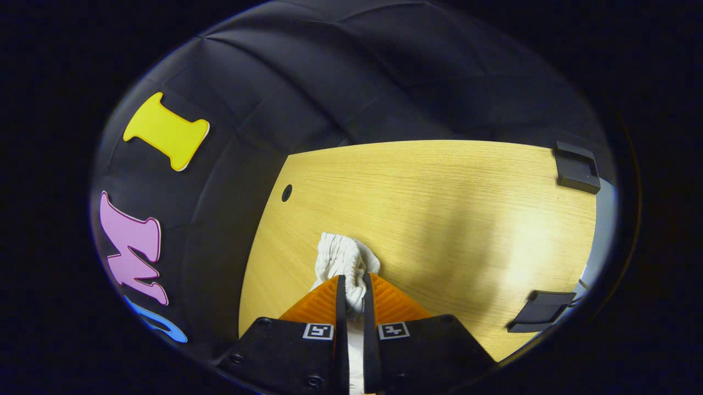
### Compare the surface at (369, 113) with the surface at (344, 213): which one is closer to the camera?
surface at (344, 213)

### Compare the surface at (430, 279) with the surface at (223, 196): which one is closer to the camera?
surface at (430, 279)

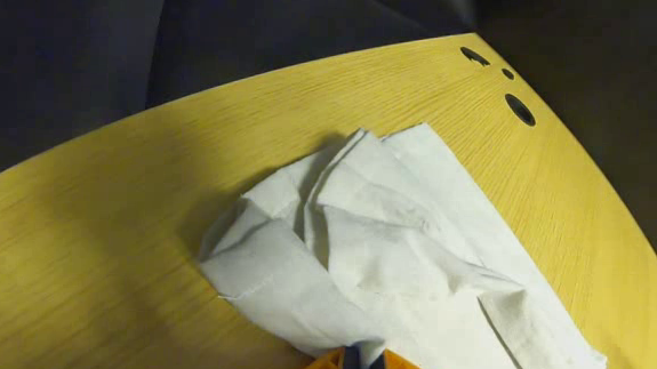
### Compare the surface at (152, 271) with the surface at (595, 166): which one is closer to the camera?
surface at (152, 271)

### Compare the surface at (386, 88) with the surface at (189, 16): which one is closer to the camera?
surface at (386, 88)

